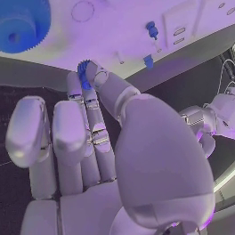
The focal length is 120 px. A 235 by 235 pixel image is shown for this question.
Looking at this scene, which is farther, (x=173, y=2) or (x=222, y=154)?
(x=222, y=154)

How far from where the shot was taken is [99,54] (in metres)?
0.189

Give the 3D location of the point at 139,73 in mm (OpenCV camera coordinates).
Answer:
(69, -111, 365)

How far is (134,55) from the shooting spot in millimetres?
237

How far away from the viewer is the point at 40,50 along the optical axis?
0.398 feet

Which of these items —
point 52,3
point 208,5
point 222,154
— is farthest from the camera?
point 222,154

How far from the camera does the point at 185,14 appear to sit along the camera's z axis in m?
0.136

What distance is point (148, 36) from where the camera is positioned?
0.185 metres

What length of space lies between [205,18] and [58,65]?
0.850 ft

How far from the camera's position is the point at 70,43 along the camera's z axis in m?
0.136

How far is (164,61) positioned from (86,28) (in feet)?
0.918

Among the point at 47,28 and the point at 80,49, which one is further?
the point at 80,49

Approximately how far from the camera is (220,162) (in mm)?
996

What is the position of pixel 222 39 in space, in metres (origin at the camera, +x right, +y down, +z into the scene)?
(0.359, -0.209, 0.277)

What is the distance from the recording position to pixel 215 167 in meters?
1.013

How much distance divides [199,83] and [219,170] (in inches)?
37.64

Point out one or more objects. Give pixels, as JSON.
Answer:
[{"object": "blue toothed gear", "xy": [15, 13]}]

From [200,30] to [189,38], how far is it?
2.9 centimetres
